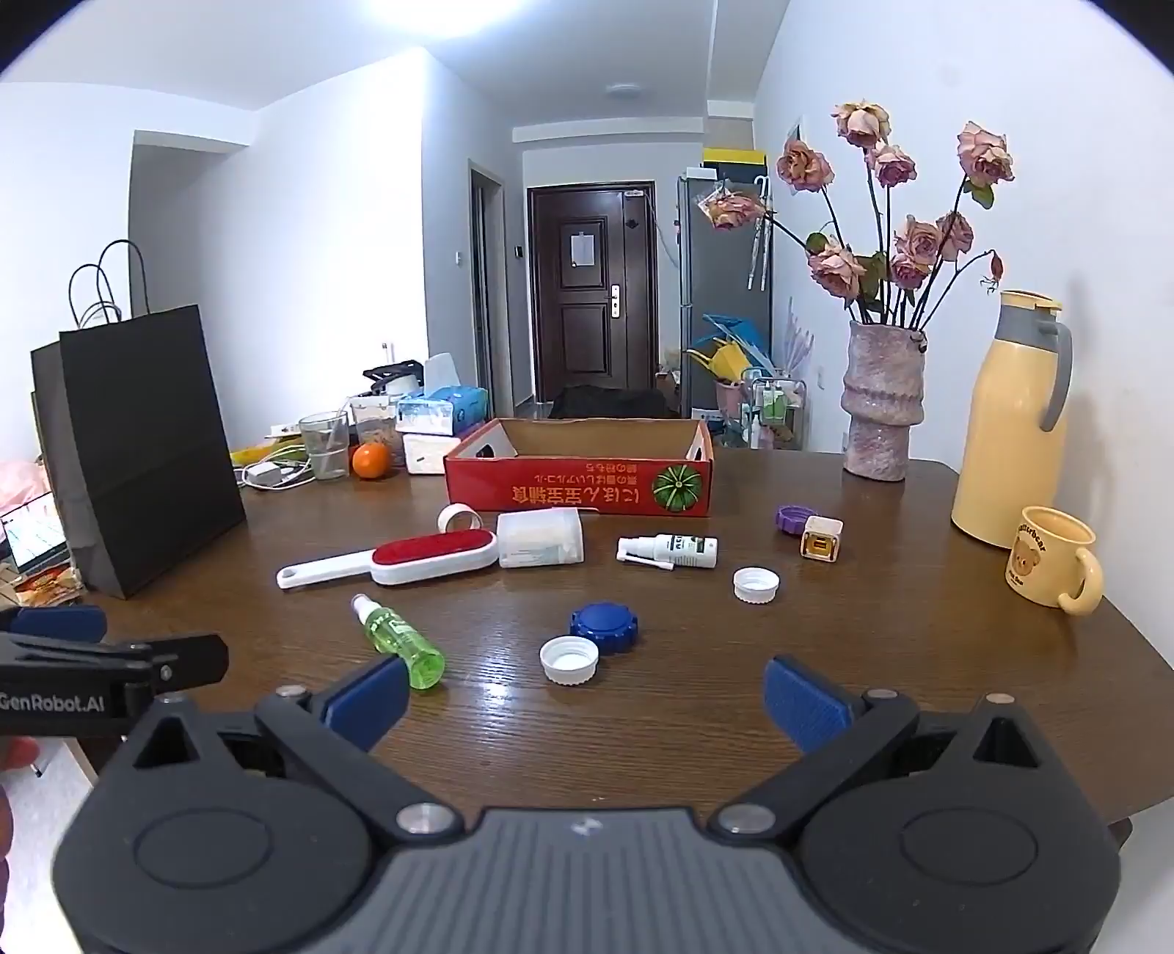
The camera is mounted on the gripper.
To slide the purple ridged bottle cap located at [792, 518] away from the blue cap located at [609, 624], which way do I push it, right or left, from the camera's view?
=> Right
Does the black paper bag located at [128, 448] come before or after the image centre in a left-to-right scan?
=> Before
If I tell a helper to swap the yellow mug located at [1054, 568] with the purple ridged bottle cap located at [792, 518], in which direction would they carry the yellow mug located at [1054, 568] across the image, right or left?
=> Left
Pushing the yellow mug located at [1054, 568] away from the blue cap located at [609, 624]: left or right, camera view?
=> Right
